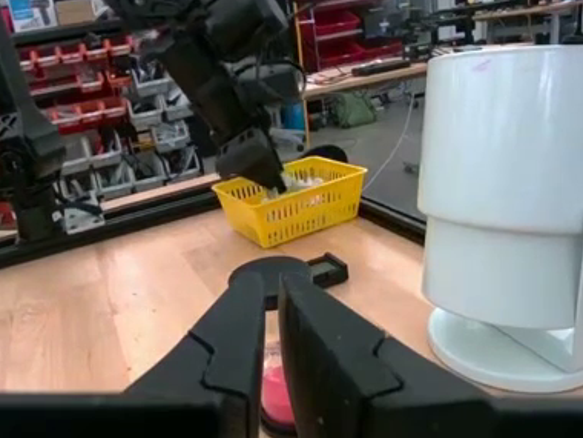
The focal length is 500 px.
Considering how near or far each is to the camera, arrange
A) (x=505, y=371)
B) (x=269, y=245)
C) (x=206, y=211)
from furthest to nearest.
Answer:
(x=206, y=211), (x=269, y=245), (x=505, y=371)

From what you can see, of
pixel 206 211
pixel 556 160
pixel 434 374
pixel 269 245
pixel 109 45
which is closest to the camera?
pixel 434 374

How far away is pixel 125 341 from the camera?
1.358ft

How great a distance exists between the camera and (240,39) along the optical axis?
47.8 cm

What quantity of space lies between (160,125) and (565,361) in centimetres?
214.8

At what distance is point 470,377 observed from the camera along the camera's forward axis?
0.336 m

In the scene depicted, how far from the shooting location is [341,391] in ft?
0.223

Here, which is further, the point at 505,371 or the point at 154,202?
the point at 154,202

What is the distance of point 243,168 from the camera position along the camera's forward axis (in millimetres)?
507

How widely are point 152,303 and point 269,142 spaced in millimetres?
206

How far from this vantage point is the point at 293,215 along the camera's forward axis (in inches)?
21.77

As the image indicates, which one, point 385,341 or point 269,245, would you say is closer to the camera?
point 385,341

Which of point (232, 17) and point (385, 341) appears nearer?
point (385, 341)

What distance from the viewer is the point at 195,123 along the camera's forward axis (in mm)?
2469

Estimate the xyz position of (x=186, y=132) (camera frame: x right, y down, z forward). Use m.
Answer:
(-0.500, -0.408, 2.316)

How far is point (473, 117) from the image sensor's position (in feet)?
0.928

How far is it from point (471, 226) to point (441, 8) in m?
4.932

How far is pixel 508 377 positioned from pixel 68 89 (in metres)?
2.124

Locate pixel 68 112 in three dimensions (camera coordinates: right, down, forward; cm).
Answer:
(-97.6, -46.4, 206.0)

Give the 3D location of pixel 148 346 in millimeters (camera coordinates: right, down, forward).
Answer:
(-119, 106, 404)

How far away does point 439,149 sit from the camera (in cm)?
30.5

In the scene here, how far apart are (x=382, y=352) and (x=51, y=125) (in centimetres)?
61.8

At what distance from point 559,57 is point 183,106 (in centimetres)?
213.5
